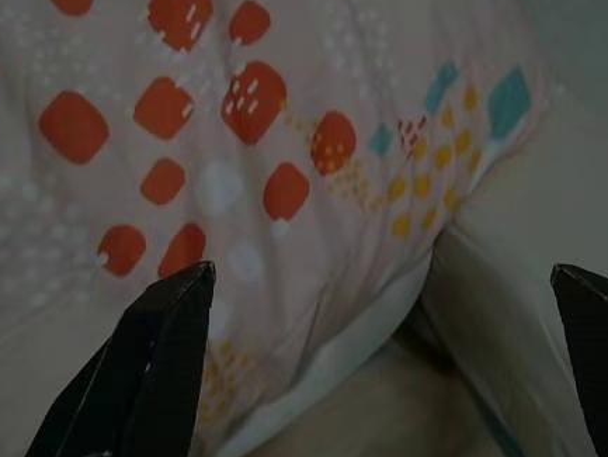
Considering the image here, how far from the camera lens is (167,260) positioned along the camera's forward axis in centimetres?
32.4

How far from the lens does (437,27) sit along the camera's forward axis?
39.8cm

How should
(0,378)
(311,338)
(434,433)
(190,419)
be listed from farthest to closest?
(434,433), (311,338), (0,378), (190,419)

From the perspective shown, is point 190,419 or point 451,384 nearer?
point 190,419

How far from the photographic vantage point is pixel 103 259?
31.1cm

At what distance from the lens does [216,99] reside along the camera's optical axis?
12.81 inches

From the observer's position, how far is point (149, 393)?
79 millimetres

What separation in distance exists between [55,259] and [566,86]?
1.364ft

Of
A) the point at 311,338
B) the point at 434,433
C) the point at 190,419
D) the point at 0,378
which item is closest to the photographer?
the point at 190,419

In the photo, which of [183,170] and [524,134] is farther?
[524,134]

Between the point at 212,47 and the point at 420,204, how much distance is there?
0.200 meters

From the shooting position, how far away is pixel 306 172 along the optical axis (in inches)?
14.32

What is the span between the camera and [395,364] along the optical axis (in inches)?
35.24

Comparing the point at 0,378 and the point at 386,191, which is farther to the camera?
the point at 386,191

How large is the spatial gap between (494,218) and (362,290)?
11.6 centimetres

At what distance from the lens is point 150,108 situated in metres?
0.309

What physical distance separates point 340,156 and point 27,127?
0.183 m

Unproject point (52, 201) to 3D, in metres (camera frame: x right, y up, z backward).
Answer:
(-0.127, 0.014, -0.295)

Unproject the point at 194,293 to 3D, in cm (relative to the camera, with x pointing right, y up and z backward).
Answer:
(-1.9, -1.1, -10.3)

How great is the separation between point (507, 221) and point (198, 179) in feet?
0.786

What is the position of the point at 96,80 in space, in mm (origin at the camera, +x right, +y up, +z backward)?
(-107, 76, -297)

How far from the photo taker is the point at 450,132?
1.407 feet

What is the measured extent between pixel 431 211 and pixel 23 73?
295 millimetres
